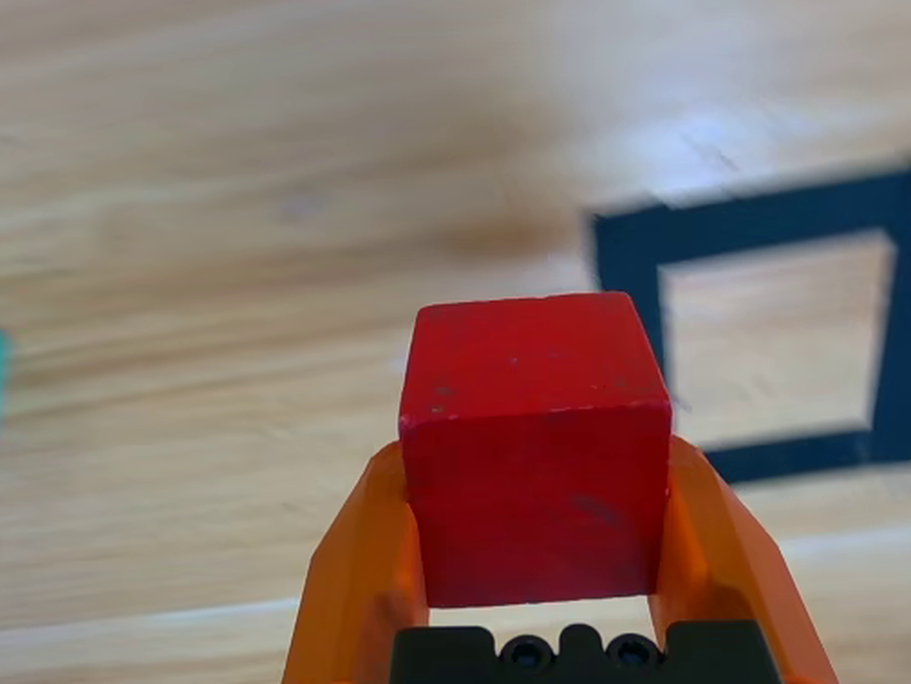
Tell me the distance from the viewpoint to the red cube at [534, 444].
The red cube at [534, 444] sits 0.111 m from the camera.

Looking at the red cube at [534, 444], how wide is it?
The width of the red cube at [534, 444] is 0.042 m.

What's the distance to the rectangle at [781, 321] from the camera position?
Looking through the camera, the rectangle at [781, 321] is about 0.209 m away.

